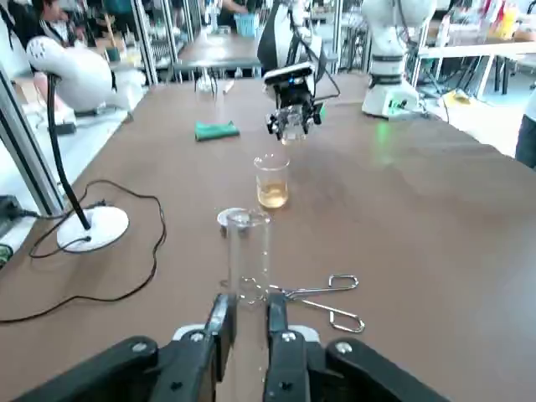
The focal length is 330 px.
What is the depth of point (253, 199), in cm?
76.2
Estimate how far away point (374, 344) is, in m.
0.44
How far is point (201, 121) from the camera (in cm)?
123.3
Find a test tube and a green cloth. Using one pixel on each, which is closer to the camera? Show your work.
Test tube: at (248, 226), depth ≈ 13.5 cm
Green cloth: at (205, 131), depth ≈ 109.9 cm
Compare the depths: 13.5 < 109.9
Closer to the camera: test tube
